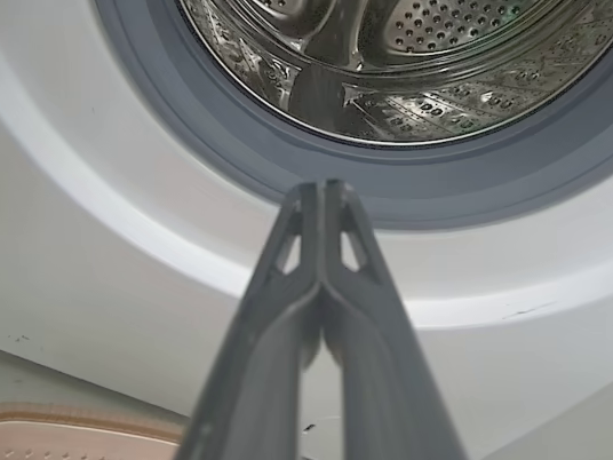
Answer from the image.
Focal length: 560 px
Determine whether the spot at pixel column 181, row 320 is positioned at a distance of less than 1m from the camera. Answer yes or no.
Yes

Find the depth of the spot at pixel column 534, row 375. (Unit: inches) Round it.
18in

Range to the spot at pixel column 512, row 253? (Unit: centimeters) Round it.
39cm

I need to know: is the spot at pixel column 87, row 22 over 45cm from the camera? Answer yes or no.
No

